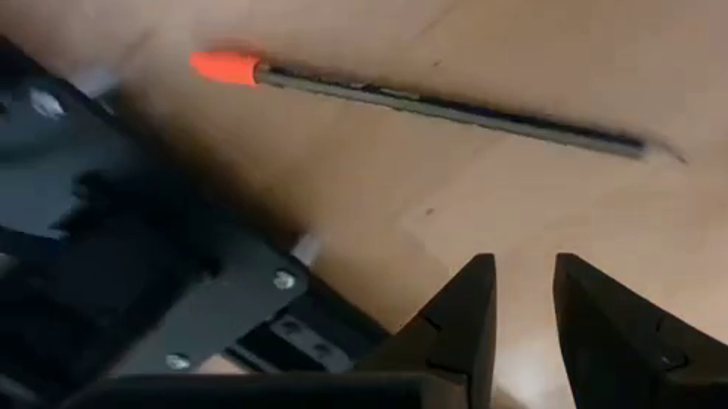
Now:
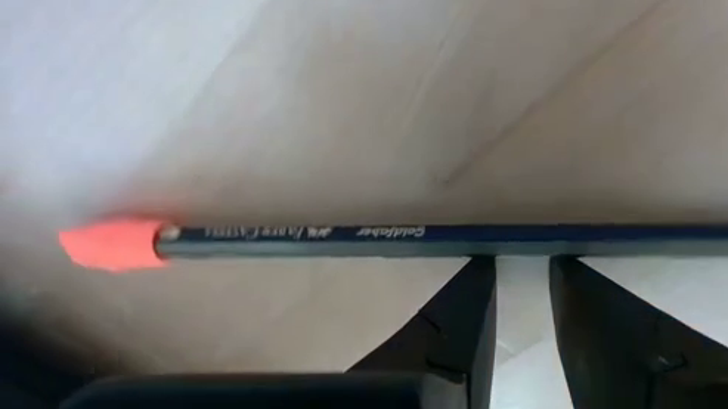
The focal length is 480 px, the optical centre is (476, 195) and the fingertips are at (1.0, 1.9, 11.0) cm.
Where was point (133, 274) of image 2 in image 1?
[233, 87]
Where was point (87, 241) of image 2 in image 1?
[210, 66]
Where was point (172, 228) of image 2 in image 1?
[265, 63]
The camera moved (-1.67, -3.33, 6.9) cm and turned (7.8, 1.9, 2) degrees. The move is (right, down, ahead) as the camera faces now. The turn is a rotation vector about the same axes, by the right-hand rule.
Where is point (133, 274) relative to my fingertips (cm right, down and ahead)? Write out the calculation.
In image 1: (233, 87)
Lens distortion: small
Corrected for the turn = (233, 87) rotated by (-7.8, -1.9, -2) degrees = (215, 161)
Shift in y = 161 − 274 = -113 px
Pixels from centre = 161 − 195 = -34 px
Depth = (focal length × move down − pixels from centre × move ahead) / shift = (480 × (-3.33) − (-34) × 6.9) / (-113) = (-1598.4 − (-234.6)) / (-113) = -1363.8 / (-113) = 12.1 cm
Right of the camera = (x − centre x) × depth / focal length = (133 − 476) × 12.1 / 480 = -8.6 cm
Down from the camera = (y − centre y) × depth / focal length = (274 − 195) × 12.1 / 480 = 2.0 cm
Offset = (right, down, depth) − fingertips = (-8.6, 2.0, 12.1) − (1.0, 1.9, 11.0) = (-9.6, 0.1, 1.1) cm
Between the fingers? no
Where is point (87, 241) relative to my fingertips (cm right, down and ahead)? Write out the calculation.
In image 1: (210, 66)
Lens distortion: small
Corrected for the turn = (210, 66) rotated by (-7.8, -1.9, -2) degrees = (193, 142)
Shift in x = 193 − 87 = 106 px
Pixels from centre = 193 − 476 = -283 px
Depth = (focal length × move right − pixels from centre × move ahead) / shift = (480 × (-1.67) − (-283) × 6.9) / 106 = (-801.6 − (-1952.7)) / 106 = 1151.1 / 106 = 10.9 cm
Right of the camera ≈ -9.0 cm
Down from the camera ≈ 1.1 cm
Offset = (right, down, depth) − fingertips = (-9.0, 1.1, 10.9) − (1.0, 1.9, 11.0) = (-10.0, -0.8, -0.1) cm
Between the fingers? no
